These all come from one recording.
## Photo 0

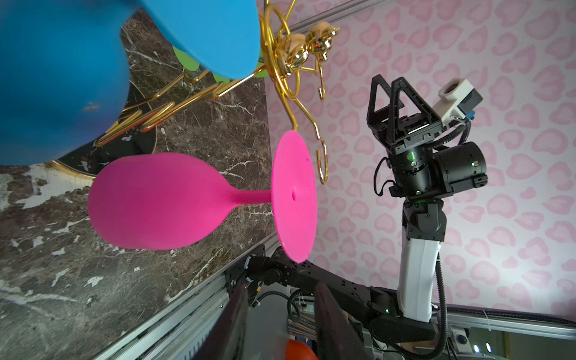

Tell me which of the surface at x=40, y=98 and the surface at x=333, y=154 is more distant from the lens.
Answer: The surface at x=333, y=154
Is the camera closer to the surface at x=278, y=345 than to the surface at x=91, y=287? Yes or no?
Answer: No
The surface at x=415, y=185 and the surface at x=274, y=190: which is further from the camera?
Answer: The surface at x=415, y=185
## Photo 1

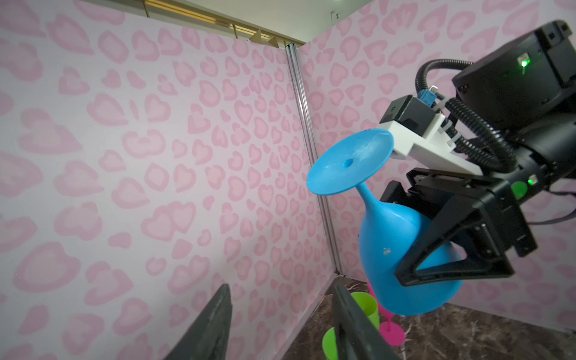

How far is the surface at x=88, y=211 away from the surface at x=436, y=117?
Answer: 53.5 centimeters
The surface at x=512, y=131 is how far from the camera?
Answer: 18.6 centimeters
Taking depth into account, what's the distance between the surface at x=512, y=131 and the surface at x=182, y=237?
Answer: 56.5 centimeters
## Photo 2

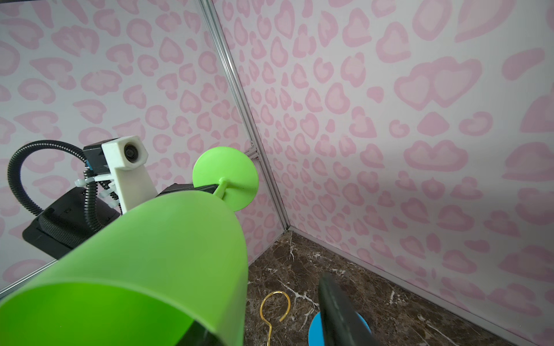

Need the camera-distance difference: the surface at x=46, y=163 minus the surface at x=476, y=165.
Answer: 15.2 centimeters
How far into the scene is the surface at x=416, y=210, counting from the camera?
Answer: 46.2 centimeters
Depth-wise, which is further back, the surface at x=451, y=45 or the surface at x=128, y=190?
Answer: The surface at x=451, y=45
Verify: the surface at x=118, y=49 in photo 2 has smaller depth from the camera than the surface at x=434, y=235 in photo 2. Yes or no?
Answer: No
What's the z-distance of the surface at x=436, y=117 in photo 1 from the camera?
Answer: 17.5 centimeters
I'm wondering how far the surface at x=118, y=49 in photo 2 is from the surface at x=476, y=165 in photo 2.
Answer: 89.7 centimeters
